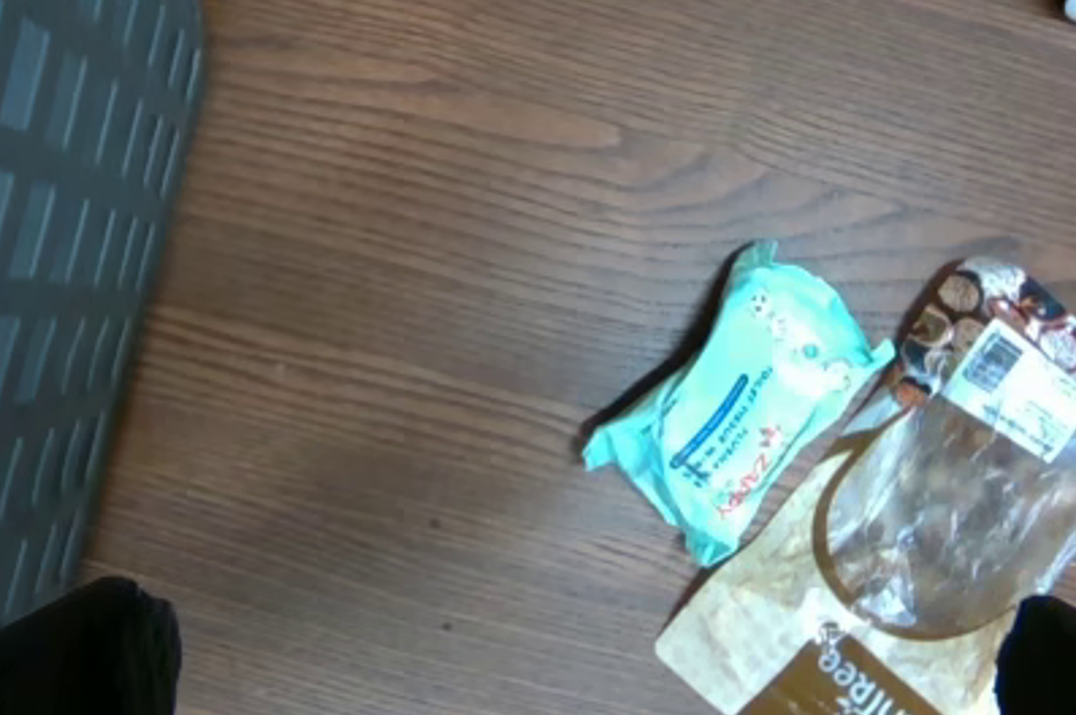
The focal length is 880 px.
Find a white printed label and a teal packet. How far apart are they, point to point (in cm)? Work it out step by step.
White printed label: at (1006, 385), depth ≈ 35.4 cm
Teal packet: at (700, 442), depth ≈ 35.3 cm
Gap across the image ≈ 12.6 cm
Depth gap = 35.4 - 35.3 = 0.1 cm
Total distance = sqrt(gap across the image^2 + depth gap^2) = sqrt(12.6^2 + 0.1^2) = 12.6 cm
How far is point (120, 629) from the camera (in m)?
0.09
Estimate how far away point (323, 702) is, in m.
0.37
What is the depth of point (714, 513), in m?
0.36
